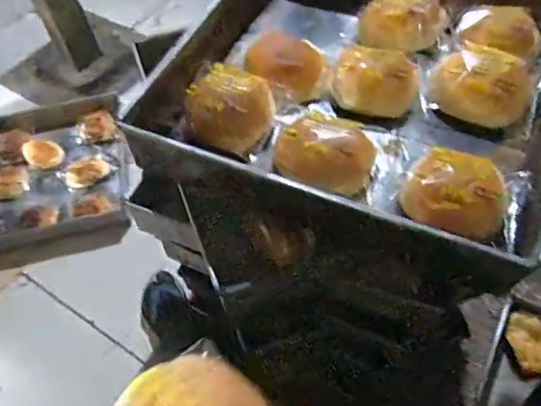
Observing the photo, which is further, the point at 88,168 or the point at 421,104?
the point at 88,168

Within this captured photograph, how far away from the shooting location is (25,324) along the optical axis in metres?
1.103

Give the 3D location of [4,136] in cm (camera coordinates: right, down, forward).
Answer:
(-73.8, -18.5, 137.5)

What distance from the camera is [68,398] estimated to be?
1.052 m

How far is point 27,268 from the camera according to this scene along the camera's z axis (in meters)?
1.186

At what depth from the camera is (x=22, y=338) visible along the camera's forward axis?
1091 millimetres

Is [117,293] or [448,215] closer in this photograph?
[448,215]

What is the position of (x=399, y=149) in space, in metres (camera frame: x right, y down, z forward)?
(0.139, -0.057, 0.534)

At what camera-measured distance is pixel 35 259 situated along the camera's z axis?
1212mm

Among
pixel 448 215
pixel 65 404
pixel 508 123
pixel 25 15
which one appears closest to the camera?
pixel 448 215

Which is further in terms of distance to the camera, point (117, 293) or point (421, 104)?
point (117, 293)

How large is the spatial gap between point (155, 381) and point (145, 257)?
2.640ft

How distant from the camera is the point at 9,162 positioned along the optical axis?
135.1 centimetres

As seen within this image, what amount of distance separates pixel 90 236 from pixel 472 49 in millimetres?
981

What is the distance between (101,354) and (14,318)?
21.5 cm

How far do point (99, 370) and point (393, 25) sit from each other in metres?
0.906

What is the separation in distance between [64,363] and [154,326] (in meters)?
0.220

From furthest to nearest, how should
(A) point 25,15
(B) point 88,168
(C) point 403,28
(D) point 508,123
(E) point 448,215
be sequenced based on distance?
(A) point 25,15 > (B) point 88,168 > (C) point 403,28 > (D) point 508,123 > (E) point 448,215

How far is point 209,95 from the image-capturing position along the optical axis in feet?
1.771

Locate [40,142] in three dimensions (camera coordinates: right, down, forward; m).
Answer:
(-0.638, -0.168, 1.371)

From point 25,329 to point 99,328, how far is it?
0.175 m

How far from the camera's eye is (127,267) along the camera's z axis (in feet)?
3.714

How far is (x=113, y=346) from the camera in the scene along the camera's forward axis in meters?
1.089
